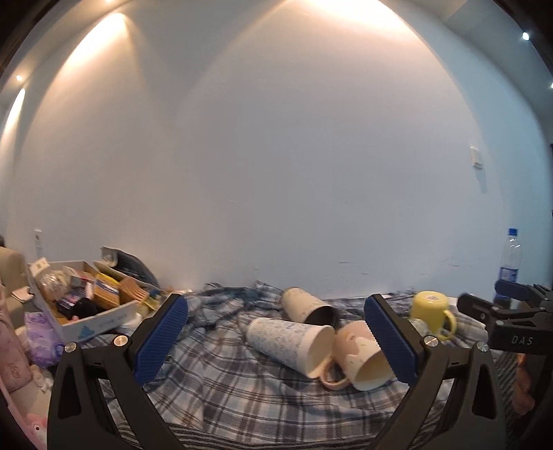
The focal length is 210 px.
> Can you tell me whether point x=428, y=288 or point x=191, y=405 is closer to the camera? Tell me briefly.
Point x=191, y=405, it seems.
> Report the depth value at point x=279, y=349. Answer in a sentence.
Its depth is about 11.2 inches.
> Find the depth of point x=285, y=142. Tell me briefly.
Maybe 22.2 inches.
> Compare the depth of point x=118, y=108 and point x=453, y=254; which is closer to the camera? Answer in a sentence.
It's point x=118, y=108.
> Depth of point x=286, y=92 from the viewer? Tell me briefly.
Somewhere near 21.5 inches.
> Quick check: how far is point x=453, y=254 from point x=285, y=142? Tell me briefly.
Roughly 29.6 inches.
